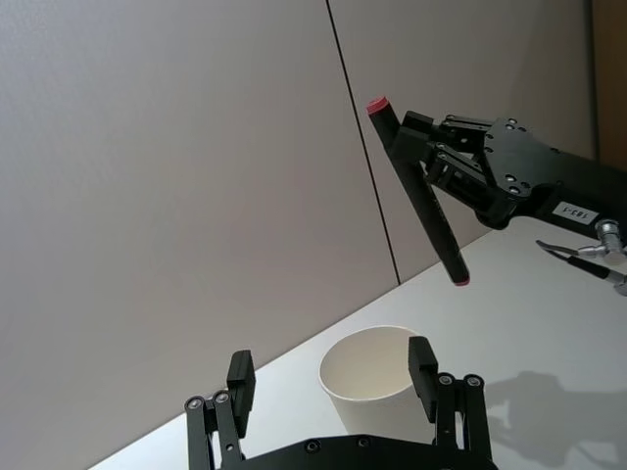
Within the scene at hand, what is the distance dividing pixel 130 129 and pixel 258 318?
0.275 meters

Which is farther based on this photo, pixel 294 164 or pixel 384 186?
pixel 384 186

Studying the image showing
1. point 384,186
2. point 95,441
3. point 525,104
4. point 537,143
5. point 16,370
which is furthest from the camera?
point 525,104

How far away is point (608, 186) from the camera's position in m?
0.218

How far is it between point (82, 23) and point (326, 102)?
0.938ft

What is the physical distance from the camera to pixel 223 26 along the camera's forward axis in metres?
0.447

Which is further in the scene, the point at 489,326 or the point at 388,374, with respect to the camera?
the point at 489,326

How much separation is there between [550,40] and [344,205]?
47.7 cm

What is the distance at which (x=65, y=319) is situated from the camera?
0.404 meters

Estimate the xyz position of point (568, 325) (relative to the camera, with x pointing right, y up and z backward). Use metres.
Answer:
(0.282, -0.107, -0.425)

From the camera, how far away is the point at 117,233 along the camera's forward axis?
1.376ft

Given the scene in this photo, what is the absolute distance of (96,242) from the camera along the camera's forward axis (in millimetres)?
411

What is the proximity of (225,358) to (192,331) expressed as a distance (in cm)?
6.0

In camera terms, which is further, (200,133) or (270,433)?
(200,133)

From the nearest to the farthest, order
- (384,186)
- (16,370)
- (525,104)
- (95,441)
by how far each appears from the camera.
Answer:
(16,370), (95,441), (384,186), (525,104)

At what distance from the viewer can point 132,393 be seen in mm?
444

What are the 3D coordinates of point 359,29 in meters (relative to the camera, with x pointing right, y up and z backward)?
(0.060, 0.272, -0.523)

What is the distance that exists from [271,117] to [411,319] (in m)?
0.325

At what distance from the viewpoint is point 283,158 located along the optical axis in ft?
1.648

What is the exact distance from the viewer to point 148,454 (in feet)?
1.385

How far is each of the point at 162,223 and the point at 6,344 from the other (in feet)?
0.620

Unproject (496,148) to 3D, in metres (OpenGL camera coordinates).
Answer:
(0.109, 0.049, -0.231)

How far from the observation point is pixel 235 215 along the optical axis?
1.581ft
